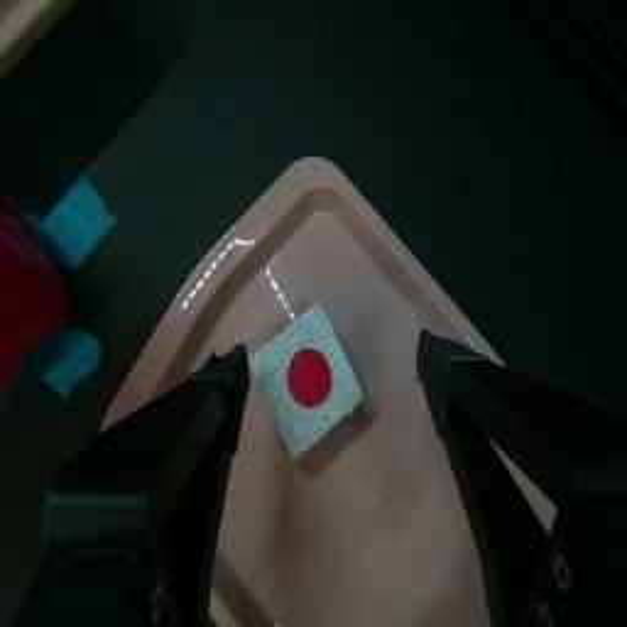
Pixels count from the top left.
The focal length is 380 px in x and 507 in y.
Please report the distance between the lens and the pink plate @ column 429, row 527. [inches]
7.1

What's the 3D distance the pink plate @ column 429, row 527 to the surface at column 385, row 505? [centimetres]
2.3

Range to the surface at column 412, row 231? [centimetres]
19.6

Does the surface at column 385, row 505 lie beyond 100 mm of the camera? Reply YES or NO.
YES.

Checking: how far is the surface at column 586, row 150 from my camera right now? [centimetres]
21.3

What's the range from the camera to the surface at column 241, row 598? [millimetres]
167

